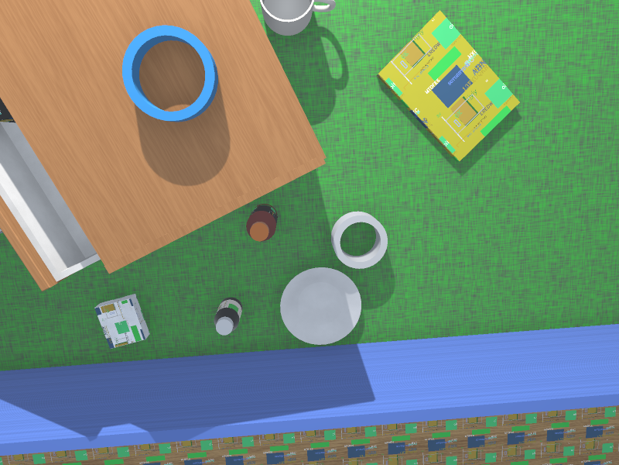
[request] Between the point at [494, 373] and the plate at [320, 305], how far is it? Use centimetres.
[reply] 34
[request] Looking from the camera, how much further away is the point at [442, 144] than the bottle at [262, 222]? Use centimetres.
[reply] 12
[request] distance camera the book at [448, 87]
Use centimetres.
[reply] 83
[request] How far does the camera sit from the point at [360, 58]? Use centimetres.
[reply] 83
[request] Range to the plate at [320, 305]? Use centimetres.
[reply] 92
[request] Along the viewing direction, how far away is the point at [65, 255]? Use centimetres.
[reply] 60
